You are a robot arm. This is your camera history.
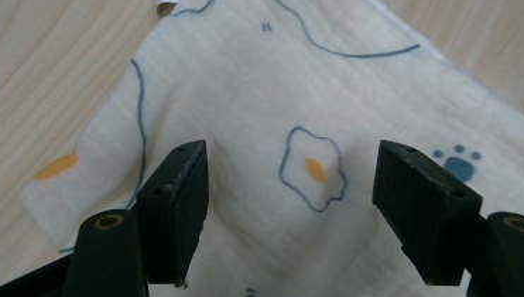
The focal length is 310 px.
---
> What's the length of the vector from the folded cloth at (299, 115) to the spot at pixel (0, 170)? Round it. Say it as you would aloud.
five inches
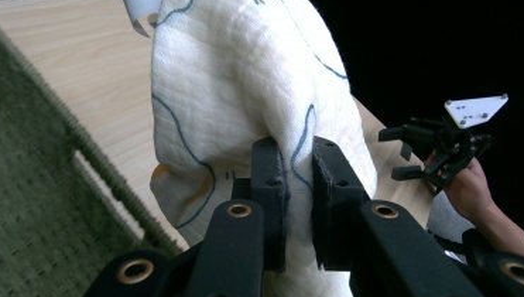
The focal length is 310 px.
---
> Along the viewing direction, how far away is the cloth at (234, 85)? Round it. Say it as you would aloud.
four inches
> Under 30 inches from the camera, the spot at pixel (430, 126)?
yes
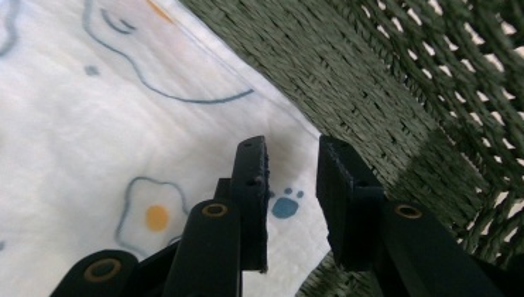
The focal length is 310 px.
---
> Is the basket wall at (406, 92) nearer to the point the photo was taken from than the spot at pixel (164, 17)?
no
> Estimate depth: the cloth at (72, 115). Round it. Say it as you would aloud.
four inches
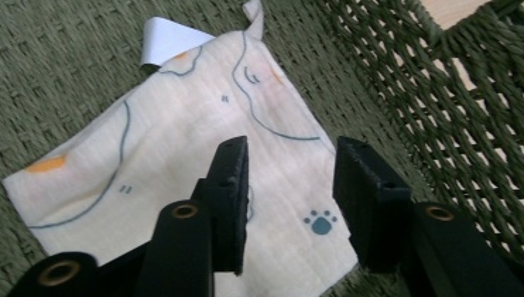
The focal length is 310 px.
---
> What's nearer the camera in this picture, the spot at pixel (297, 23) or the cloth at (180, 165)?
the cloth at (180, 165)
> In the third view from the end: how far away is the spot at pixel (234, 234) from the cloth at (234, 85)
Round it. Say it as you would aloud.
two inches
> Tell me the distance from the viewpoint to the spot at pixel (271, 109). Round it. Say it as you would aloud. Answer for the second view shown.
four inches
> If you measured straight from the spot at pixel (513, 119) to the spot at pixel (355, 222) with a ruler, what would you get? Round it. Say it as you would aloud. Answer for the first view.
three inches
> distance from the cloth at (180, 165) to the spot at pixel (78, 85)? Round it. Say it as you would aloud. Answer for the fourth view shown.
three inches
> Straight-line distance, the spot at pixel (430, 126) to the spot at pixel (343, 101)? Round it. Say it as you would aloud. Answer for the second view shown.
seventeen inches
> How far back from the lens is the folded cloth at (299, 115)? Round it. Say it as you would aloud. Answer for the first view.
five inches
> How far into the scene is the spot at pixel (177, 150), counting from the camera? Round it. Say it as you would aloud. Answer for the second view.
five inches
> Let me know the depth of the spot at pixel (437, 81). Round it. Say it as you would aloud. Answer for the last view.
six inches
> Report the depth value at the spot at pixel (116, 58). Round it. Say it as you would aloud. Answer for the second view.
fifteen inches
